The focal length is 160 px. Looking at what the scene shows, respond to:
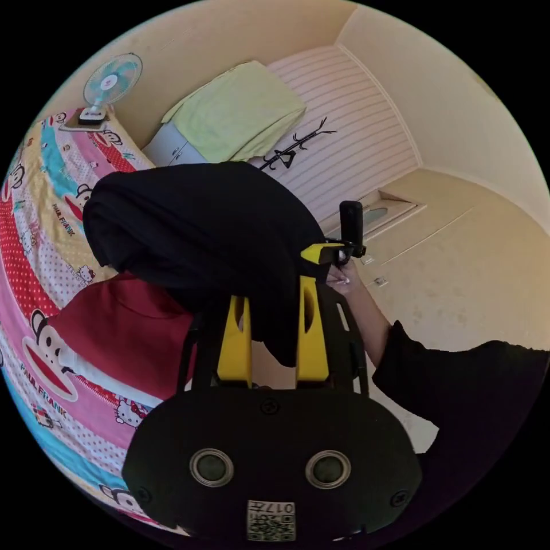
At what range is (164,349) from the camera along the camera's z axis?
30.9cm

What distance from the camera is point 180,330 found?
1.173 feet

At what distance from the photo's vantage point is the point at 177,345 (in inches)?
13.26

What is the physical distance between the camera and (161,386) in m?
0.276

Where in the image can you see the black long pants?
(195, 222)

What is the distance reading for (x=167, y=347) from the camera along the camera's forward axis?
316mm

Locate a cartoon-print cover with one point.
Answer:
(39, 228)

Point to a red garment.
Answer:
(126, 332)
